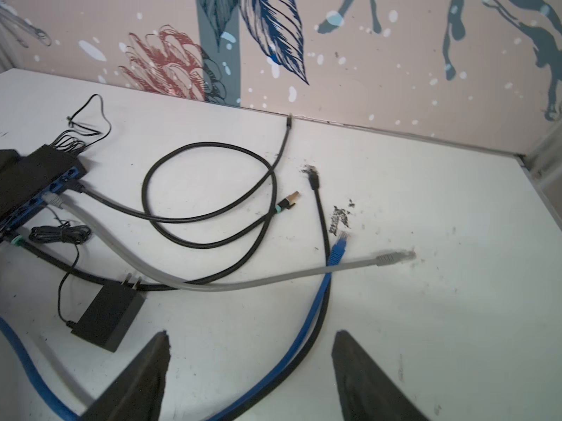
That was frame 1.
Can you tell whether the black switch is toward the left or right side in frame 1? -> left
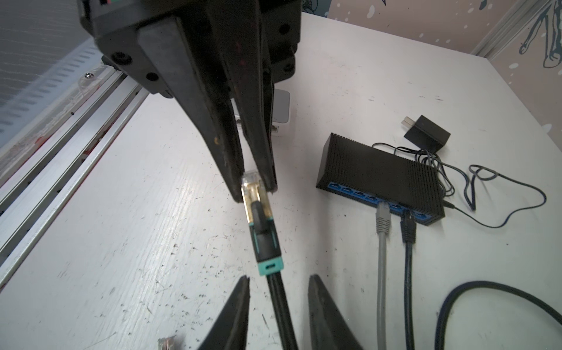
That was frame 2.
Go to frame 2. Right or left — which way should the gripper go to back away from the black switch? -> left
